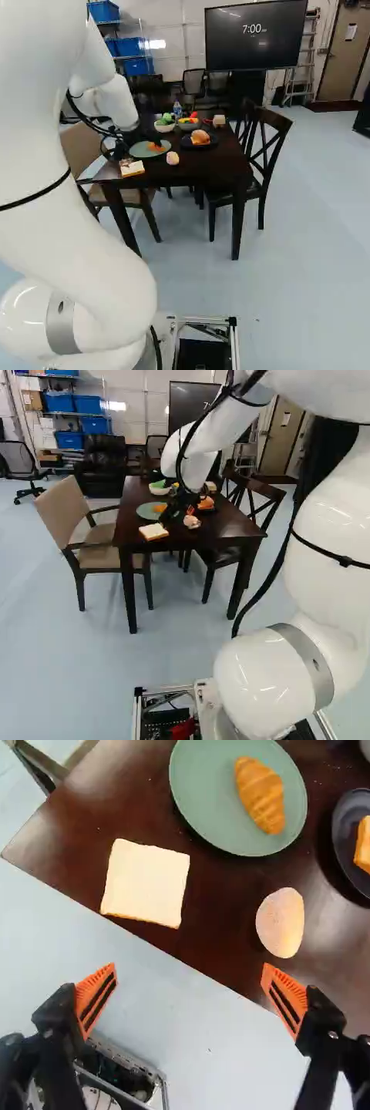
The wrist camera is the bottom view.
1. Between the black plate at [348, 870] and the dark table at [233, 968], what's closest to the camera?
dark table
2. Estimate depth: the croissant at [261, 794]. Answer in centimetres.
29
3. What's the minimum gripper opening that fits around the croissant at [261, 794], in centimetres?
7
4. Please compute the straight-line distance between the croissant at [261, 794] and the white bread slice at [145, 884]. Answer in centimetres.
23
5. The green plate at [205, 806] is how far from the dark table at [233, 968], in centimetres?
27
